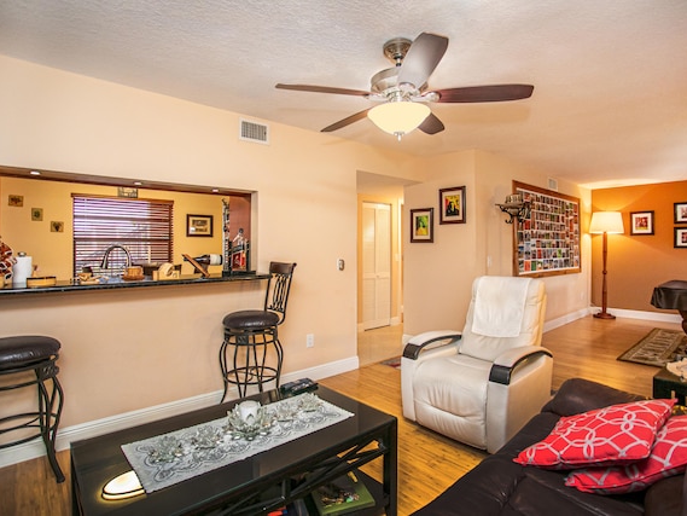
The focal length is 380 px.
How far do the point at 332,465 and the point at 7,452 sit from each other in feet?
6.86

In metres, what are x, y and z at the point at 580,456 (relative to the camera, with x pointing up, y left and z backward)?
(-0.66, -0.79, -1.27)

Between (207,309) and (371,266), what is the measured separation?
11.4 ft

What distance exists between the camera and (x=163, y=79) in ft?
8.50

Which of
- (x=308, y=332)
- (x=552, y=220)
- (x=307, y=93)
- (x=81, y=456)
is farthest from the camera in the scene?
(x=552, y=220)

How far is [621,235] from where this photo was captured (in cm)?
712

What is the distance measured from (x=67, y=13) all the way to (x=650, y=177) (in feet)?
25.0

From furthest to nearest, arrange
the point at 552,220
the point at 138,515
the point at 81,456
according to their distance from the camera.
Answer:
the point at 552,220 > the point at 81,456 > the point at 138,515

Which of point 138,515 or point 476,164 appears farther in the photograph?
point 476,164

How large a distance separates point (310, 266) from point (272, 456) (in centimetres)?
238

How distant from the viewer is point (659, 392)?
2227mm

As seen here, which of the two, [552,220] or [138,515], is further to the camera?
[552,220]

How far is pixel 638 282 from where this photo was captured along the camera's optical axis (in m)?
6.90

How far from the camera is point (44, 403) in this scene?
2.42 meters

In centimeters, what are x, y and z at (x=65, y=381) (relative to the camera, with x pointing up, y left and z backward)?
(-80, 180, -250)

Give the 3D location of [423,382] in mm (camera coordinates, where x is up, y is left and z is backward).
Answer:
(-833, -535, -2564)

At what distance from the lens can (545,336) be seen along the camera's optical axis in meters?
5.51

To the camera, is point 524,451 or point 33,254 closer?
point 524,451

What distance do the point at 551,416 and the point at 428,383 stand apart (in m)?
0.83

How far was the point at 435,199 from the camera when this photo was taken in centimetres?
475

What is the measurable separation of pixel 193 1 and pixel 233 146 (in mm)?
1500

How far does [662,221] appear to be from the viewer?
6651mm

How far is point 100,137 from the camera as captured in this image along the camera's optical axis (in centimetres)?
261
